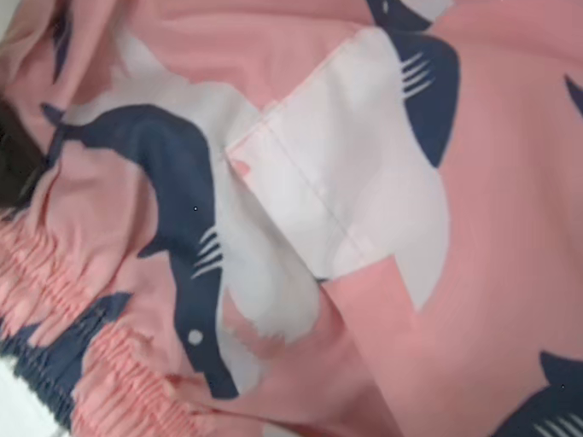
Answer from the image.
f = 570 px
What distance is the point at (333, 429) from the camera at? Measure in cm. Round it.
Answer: 16 centimeters.
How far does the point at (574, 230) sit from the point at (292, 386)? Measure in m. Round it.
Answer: 0.08 meters.
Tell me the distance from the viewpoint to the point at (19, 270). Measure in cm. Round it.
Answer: 15 centimeters.
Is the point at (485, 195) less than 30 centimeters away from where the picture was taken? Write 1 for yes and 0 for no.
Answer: 1
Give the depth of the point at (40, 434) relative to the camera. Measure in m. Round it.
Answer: 0.20 meters.
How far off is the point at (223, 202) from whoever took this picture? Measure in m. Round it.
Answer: 0.15 meters.
